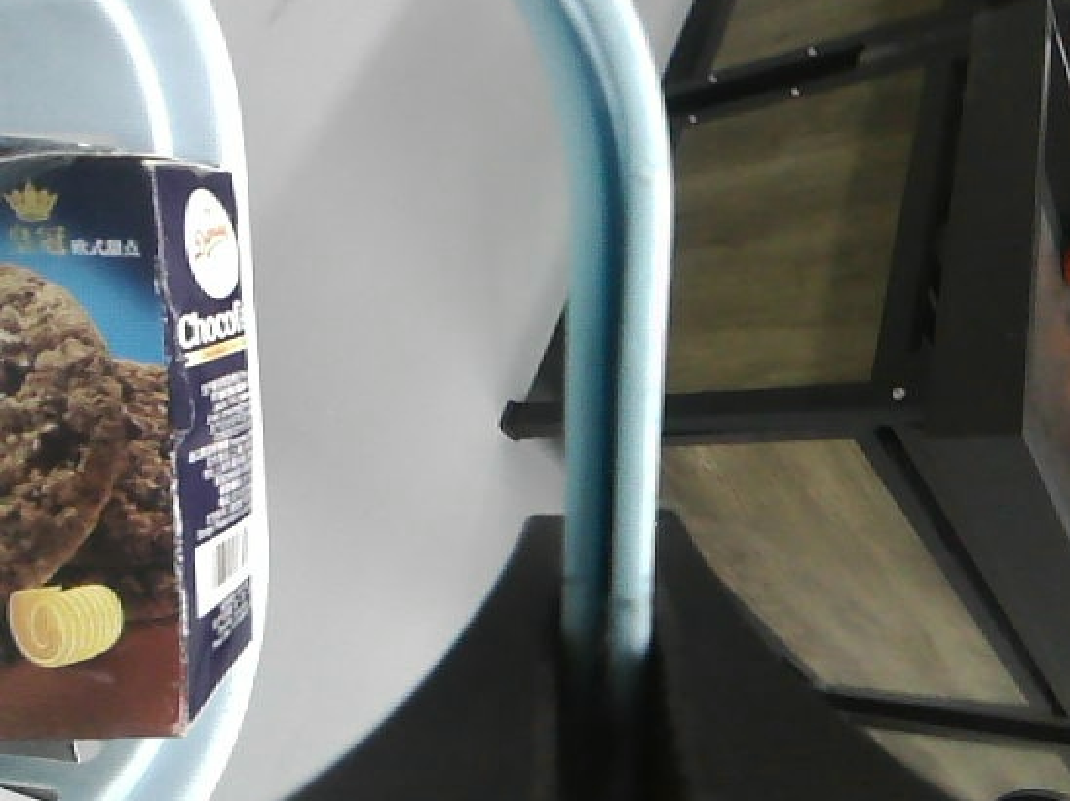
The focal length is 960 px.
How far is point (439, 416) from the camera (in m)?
1.35
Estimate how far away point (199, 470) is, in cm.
20.2
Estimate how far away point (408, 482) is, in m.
1.30
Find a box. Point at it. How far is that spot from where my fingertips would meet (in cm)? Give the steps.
Where the fingertips would meet: at (602, 578), depth ≈ 12.0 cm
Box: at (123, 320), depth ≈ 22.4 cm
Forward = object depth - fingertip depth = 22.4 - 12.0 = 10.4 cm
Right of the fingertips ≈ -11.0 cm
Down from the fingertips ≈ -3.4 cm
Total distance = √(forward² + right² + down²) = √(10.4² + (-11.0)² + (-3.4)²) = 15.5 cm
